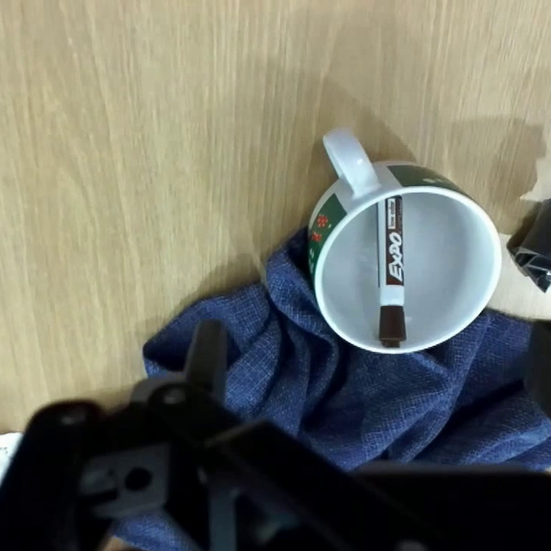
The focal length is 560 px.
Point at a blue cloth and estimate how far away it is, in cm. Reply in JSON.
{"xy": [433, 406], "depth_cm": 42.2}
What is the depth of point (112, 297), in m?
0.446
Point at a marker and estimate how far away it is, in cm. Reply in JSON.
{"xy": [392, 334], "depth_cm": 36.9}
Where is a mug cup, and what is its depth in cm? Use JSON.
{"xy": [453, 249], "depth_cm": 39.2}
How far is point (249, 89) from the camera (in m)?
0.379
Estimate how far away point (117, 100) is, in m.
0.375
